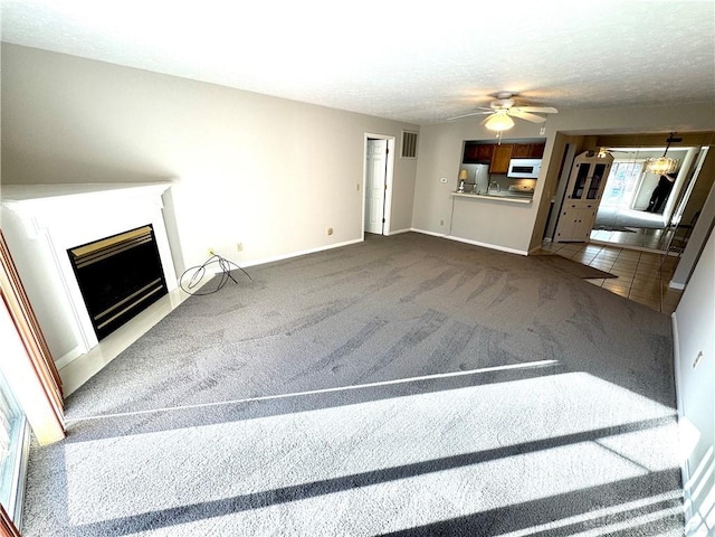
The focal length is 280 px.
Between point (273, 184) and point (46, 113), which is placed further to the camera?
point (273, 184)

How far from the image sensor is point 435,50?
2.17 metres

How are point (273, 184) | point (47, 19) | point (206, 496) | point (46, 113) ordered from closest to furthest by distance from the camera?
point (206, 496), point (47, 19), point (46, 113), point (273, 184)

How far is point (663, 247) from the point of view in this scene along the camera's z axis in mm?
6055

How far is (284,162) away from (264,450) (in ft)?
12.5

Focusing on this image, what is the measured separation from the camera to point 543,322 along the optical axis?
9.93 feet

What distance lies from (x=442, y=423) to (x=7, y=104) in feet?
13.4

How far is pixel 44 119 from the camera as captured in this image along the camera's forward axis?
240cm

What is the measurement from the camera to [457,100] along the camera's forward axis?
3.75 meters

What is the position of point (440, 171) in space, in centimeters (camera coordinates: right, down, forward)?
(181, -211, 616)

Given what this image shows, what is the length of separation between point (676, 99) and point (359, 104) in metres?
3.86

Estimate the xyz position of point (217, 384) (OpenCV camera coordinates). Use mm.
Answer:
(-1034, 853, 2086)

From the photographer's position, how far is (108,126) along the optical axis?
276 cm

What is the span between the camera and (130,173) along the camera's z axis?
9.80 ft

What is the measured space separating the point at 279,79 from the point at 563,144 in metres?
5.03

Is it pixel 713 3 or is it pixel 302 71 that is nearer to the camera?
pixel 713 3

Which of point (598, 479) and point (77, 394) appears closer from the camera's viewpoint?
point (598, 479)

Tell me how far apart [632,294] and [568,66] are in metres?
3.14

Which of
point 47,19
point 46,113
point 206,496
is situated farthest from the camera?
point 46,113

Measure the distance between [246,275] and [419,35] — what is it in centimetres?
332

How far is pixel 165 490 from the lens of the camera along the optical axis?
141 cm

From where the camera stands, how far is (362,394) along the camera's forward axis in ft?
6.70

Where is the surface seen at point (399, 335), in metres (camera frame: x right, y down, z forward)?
(0.41, 0.65, 2.75)
